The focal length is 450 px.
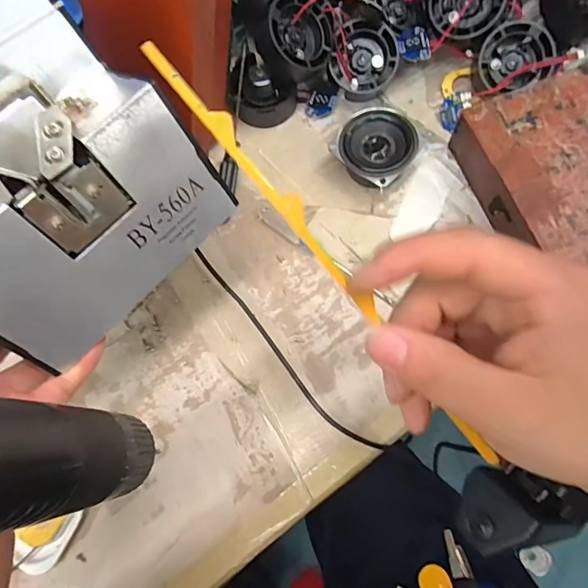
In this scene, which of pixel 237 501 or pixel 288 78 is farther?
pixel 288 78

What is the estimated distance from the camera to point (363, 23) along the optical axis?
13.36 inches

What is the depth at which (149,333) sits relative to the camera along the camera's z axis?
316 mm

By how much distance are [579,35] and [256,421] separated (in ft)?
1.295

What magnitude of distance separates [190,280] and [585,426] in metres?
0.256

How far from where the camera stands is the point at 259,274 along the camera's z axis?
12.84 inches

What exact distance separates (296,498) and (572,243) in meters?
0.234

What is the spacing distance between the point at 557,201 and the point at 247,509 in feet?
0.910

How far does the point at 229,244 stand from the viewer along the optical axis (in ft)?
1.092

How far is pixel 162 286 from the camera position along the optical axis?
325mm

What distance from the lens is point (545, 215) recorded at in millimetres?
283

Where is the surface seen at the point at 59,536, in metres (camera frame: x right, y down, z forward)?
(-0.145, 0.150, 0.277)

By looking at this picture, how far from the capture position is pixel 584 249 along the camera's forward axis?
0.903 feet

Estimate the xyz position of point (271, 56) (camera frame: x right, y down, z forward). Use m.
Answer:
(-0.017, -0.177, 0.333)

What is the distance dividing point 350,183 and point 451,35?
134mm

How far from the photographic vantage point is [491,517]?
0.619 ft

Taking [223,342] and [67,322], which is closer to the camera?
[67,322]

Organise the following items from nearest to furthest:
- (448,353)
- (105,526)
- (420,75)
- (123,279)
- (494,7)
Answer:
1. (448,353)
2. (123,279)
3. (105,526)
4. (494,7)
5. (420,75)

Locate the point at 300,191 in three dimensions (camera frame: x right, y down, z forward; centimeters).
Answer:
(0.5, -7.9, 34.5)

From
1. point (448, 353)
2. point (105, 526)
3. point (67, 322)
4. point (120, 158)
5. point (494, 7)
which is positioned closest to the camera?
point (448, 353)

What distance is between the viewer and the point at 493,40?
0.342m

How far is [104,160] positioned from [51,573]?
9.97 inches
